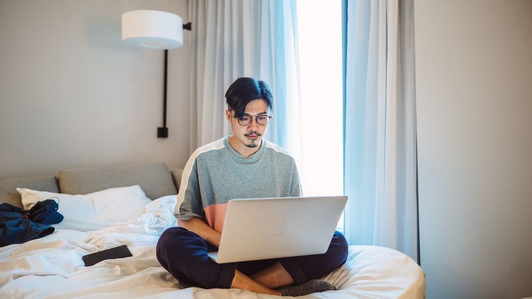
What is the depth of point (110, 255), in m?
1.575
